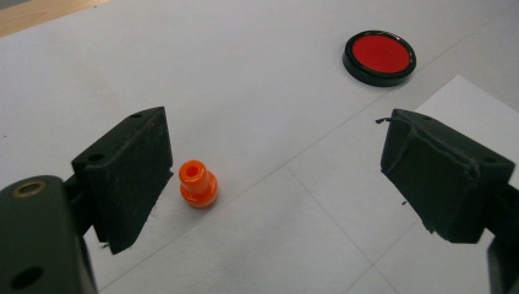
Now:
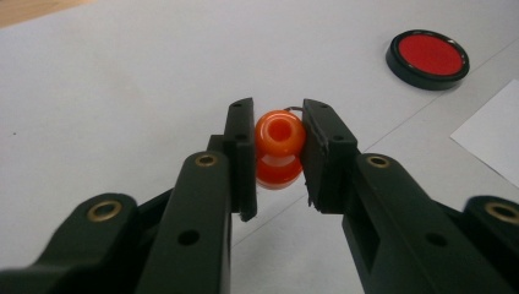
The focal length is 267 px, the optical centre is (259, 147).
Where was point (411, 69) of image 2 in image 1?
[363, 68]
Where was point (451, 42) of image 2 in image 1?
[399, 40]
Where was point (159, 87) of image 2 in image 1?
[133, 91]
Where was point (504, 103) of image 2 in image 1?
[446, 97]
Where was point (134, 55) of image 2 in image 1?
[111, 62]
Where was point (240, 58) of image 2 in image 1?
[208, 62]
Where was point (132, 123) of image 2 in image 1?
[109, 124]
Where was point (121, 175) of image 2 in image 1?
hidden
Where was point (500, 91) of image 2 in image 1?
[443, 86]
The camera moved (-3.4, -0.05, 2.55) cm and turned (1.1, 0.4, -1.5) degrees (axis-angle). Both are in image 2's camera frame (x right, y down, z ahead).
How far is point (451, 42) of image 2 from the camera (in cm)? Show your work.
Match in image 1: (399, 40)
Lens distortion: small
With the camera's turn undone = (399, 40) rotated by (-1.1, -0.4, 1.5) degrees = (398, 50)
Parallax in x = 398 − 451 = -53 px
Pixels from centre = 398 − 259 = 139 px
Depth = (focal length × move right − pixels from centre × move ahead) ÷ parallax = (267 × (-3.4) − 139 × 2.55) ÷ (-53) = (-907.8 − 354.45) ÷ (-53) = -1262.25 ÷ (-53) = 23.8 cm
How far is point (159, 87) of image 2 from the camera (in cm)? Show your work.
Match in image 1: (133, 91)
Lens distortion: small
With the camera's turn undone = (133, 91) rotated by (-1.1, -0.4, 1.5) degrees = (133, 93)
Parallax in x = 133 − 159 = -26 px
Pixels from centre = 133 − 259 = -126 px
Depth = (focal length × move right − pixels from centre × move ahead) ÷ parallax = (267 × (-3.4) − (-126) × 2.55) ÷ (-26) = (-907.8 − (-321.3)) ÷ (-26) = -586.5 ÷ (-26) = 22.6 cm
